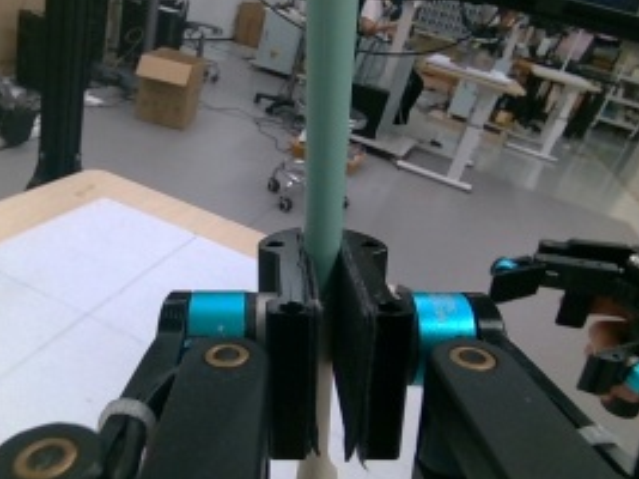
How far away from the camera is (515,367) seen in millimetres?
71

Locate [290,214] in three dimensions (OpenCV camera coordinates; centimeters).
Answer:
(-13.9, -11.4, 238.1)

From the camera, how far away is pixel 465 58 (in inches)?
148.27

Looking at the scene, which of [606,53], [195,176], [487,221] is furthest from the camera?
[606,53]

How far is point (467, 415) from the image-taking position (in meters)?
0.062

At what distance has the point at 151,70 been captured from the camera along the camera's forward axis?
2.783 m

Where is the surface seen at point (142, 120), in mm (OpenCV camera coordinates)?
(-1042, -695, 2965)

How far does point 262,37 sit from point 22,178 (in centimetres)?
383.0

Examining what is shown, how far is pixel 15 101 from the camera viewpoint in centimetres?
211.8

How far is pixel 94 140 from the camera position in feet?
8.243

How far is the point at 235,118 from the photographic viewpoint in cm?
352.7

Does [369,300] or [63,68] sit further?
[63,68]

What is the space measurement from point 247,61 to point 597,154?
3917 millimetres

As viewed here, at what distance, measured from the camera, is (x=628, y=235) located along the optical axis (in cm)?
356.7

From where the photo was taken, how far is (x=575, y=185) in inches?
175.82

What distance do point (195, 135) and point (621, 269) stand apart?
9.436 ft

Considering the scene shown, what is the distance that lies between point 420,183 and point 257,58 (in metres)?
2.794

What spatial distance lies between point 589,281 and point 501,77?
3253mm

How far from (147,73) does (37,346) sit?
2.718 m

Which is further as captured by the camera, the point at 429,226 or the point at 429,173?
the point at 429,173

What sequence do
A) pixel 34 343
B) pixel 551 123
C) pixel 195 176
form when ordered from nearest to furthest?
pixel 34 343
pixel 195 176
pixel 551 123

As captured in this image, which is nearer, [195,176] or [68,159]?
[68,159]

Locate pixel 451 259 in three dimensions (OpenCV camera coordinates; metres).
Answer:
(0.585, 0.093, 2.421)
